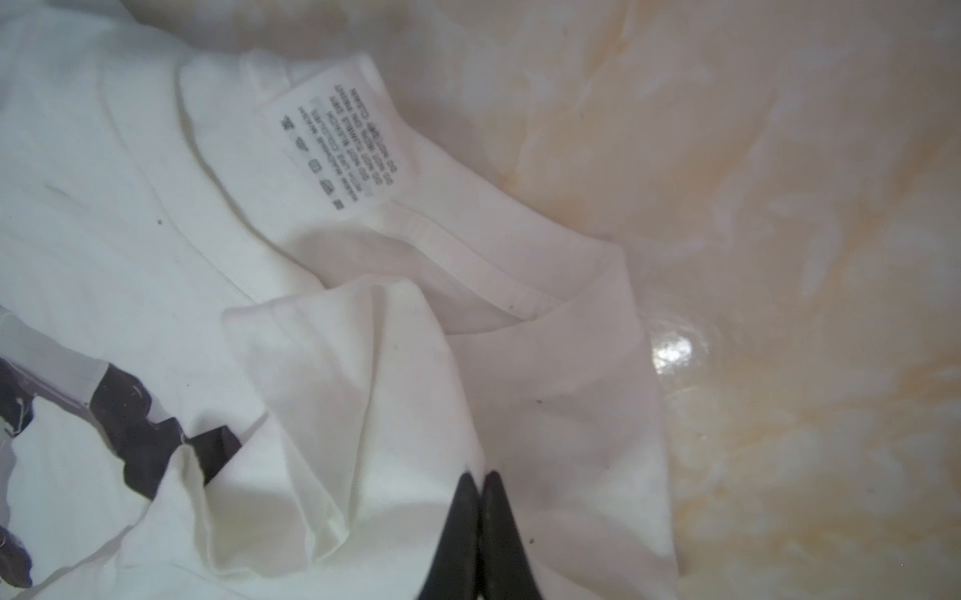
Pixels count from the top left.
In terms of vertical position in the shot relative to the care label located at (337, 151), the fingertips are further down.
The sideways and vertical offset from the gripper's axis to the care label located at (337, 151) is 1.3 in left and 3.2 in up.
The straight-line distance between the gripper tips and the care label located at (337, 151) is 3.6 in.
